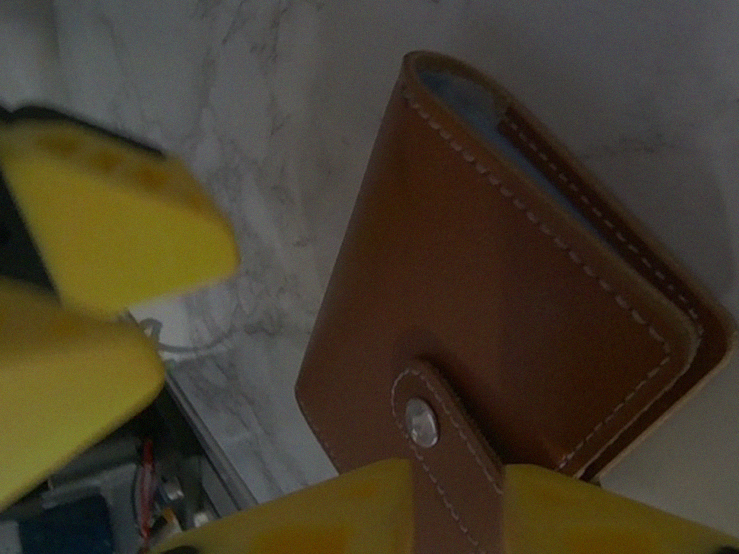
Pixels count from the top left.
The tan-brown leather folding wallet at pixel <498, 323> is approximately seven centimetres in width.
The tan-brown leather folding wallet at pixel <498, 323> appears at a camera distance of nine centimetres.
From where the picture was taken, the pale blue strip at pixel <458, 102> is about ten centimetres away.
